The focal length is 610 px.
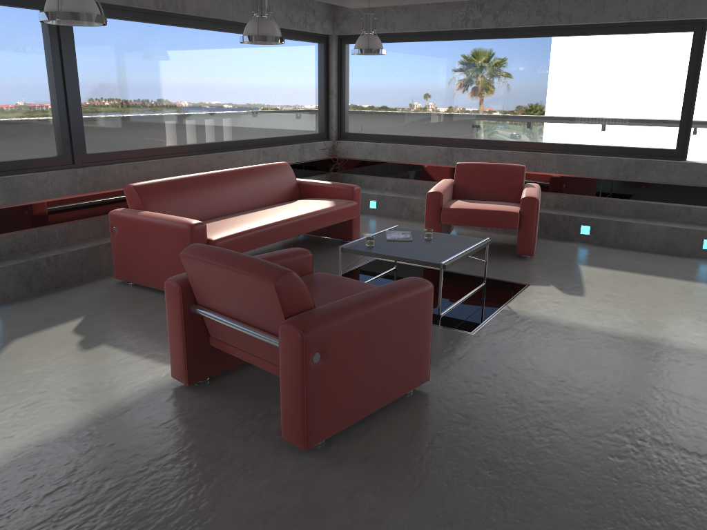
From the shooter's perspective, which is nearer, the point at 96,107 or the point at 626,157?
the point at 96,107

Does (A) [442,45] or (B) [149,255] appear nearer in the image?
(B) [149,255]

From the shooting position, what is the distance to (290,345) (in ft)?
9.19

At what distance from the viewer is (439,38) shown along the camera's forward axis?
811 centimetres

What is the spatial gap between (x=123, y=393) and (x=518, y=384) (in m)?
2.33

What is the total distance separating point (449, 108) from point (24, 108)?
517cm

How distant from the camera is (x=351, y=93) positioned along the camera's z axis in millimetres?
9065

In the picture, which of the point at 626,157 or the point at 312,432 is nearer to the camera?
the point at 312,432

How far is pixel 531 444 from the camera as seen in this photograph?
10.1ft

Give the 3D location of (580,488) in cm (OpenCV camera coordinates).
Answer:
(101, 99, 273)

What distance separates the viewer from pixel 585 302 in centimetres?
514

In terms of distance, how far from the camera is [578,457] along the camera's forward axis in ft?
9.68

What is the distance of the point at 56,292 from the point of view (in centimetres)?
527

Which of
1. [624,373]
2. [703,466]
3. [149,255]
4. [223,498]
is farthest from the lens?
[149,255]

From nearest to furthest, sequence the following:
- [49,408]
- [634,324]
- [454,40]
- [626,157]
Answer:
[49,408], [634,324], [626,157], [454,40]

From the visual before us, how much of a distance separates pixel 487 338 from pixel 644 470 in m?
1.63

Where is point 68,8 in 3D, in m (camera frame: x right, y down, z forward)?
(-1.70, -1.53, 3.65)

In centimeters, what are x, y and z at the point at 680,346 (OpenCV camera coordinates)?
(227, 57, 426)

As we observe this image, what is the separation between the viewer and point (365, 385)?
313 centimetres

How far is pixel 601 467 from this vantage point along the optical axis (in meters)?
2.88

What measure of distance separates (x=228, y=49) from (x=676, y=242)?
5566 mm

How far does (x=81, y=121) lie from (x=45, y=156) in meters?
0.48

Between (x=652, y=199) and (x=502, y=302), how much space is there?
312 centimetres
